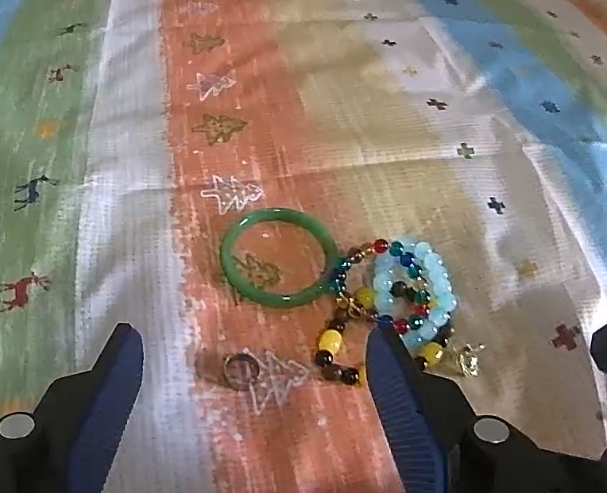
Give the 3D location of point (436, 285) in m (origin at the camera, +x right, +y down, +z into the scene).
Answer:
(0.084, 0.025, 0.300)

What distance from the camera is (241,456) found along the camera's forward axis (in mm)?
229

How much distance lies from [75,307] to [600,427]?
32.6 centimetres

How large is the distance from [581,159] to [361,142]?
21.3 centimetres

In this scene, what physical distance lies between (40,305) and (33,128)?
0.175 meters

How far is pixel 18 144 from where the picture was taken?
0.338m

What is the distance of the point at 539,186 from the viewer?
1.198ft

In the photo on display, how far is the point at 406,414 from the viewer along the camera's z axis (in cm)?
8.8

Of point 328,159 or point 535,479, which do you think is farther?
point 328,159

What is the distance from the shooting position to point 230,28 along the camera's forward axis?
469mm

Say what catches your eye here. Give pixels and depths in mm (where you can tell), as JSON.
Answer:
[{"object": "green bangle", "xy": [275, 267]}, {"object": "small ring", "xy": [241, 371]}, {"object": "bedspread", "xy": [7, 168], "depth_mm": 321}]

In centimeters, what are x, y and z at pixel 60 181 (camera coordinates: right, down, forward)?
(-17.5, -4.6, 32.0)

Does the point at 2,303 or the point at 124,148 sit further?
the point at 124,148

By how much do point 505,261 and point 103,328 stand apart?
0.265 metres

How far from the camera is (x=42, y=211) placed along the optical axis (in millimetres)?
302

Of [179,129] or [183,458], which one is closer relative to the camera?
[183,458]

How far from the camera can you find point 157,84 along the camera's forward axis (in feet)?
1.321

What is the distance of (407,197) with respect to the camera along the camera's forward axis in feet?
1.144
